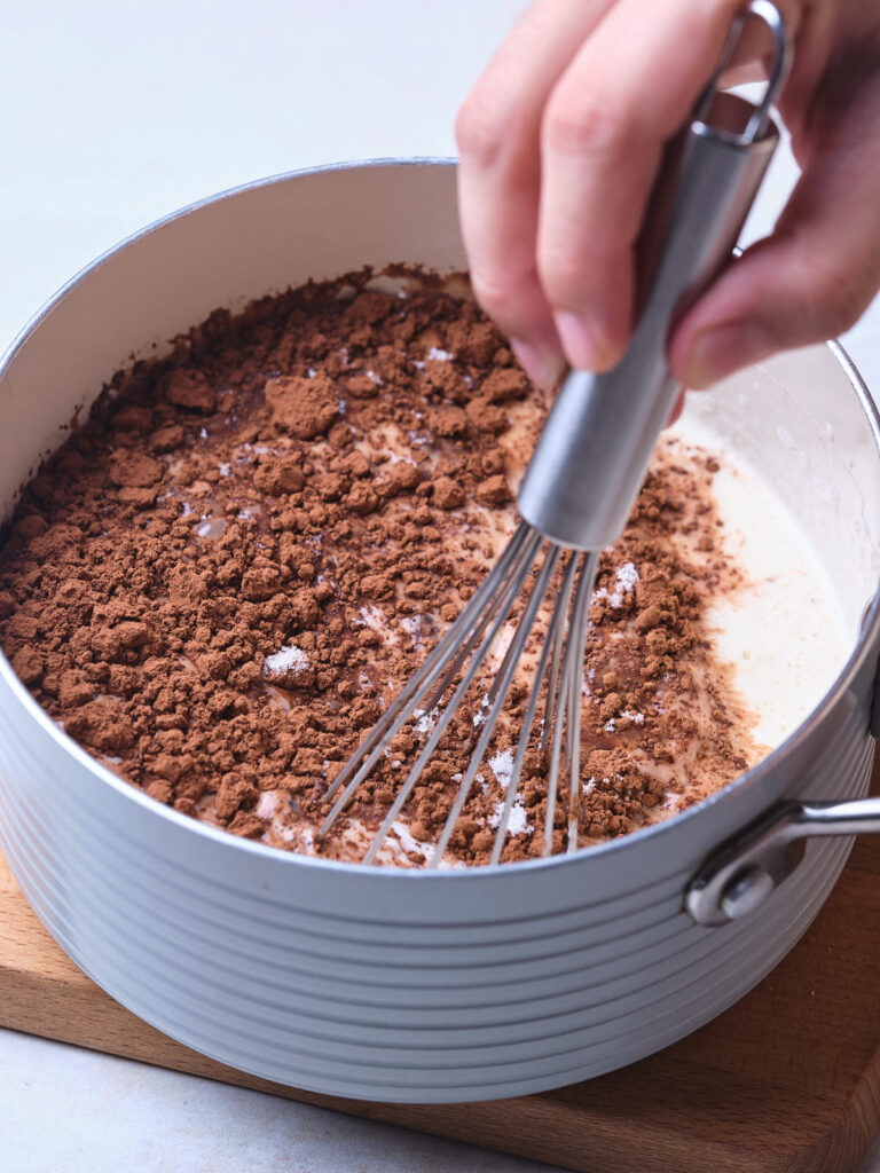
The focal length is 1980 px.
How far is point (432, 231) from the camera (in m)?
0.52
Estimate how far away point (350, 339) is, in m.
0.52
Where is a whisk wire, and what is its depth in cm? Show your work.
Pixel: (457, 693)
Edge pixels: (363, 860), (540, 536)
Span in the image = √((540 − 363)² + (860 − 536)²) = 369 px
Actual span ≈ 7.0 cm
Depth = focal length × actual span / span in the image = 1980 × 7.0 / 369 = 37.6 cm
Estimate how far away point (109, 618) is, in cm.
43.2
